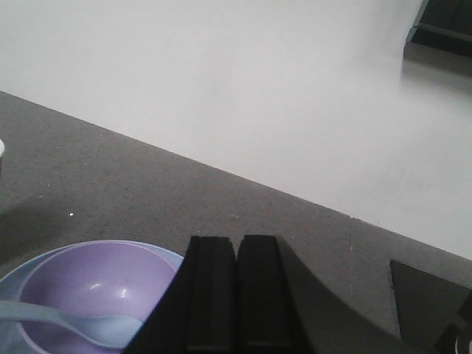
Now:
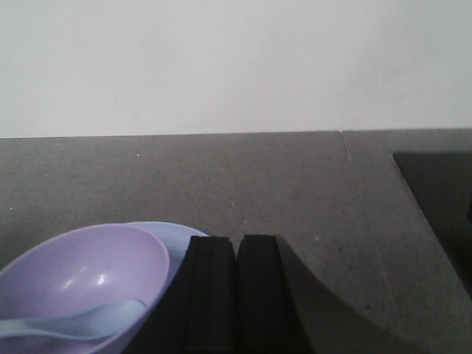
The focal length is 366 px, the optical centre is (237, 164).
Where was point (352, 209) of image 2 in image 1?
hidden
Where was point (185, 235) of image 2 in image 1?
hidden
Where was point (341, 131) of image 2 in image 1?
[351, 217]
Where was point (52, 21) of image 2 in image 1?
[139, 32]
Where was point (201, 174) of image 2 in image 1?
[219, 214]
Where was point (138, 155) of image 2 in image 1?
[168, 173]
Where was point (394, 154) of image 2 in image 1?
[391, 260]
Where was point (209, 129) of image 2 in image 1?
[236, 170]
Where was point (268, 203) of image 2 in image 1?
hidden
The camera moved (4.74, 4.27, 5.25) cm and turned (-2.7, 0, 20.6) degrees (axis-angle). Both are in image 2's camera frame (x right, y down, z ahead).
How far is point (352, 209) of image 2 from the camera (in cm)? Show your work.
In image 1: hidden, so can't triangulate
Depth by eye ≈ 41.9 cm
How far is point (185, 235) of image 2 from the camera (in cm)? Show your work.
In image 1: hidden, so can't triangulate
Depth by eye ≈ 35.8 cm
